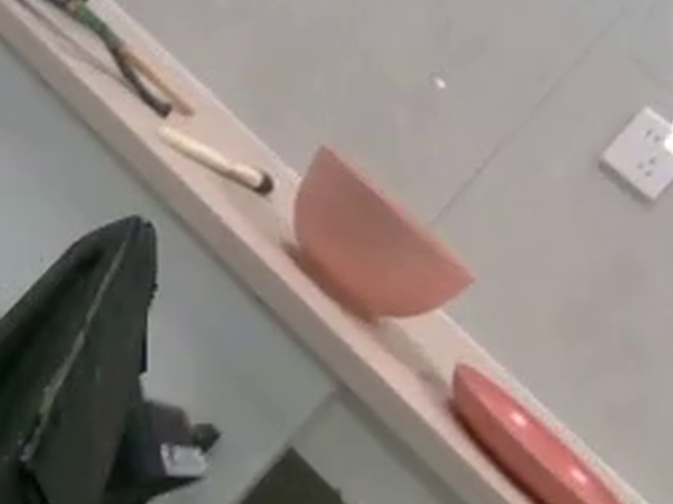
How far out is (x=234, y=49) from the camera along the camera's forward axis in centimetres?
123.7

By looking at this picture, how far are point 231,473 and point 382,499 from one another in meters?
0.094

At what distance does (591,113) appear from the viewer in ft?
3.427

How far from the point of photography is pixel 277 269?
0.523 m

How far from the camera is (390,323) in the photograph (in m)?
0.629

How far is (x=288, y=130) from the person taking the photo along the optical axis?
3.900ft

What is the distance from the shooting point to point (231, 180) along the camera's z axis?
676 mm

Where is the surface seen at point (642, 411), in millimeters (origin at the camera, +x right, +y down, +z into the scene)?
(352, 184, 972)

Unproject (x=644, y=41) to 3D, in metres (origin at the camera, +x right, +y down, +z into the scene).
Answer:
(0.374, -0.255, 1.033)

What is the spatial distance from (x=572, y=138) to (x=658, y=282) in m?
0.205

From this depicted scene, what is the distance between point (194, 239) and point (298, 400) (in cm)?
11.7

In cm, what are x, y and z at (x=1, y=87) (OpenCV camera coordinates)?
(-22.2, -11.0, 61.0)

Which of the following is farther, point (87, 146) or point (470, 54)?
point (470, 54)

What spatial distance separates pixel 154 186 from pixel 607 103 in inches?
26.60

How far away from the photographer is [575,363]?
1007 millimetres

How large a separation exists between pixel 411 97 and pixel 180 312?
0.667m

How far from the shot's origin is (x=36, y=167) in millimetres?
591

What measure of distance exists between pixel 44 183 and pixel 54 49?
0.088 meters

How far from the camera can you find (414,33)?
1.144m

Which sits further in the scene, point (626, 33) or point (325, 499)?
point (626, 33)
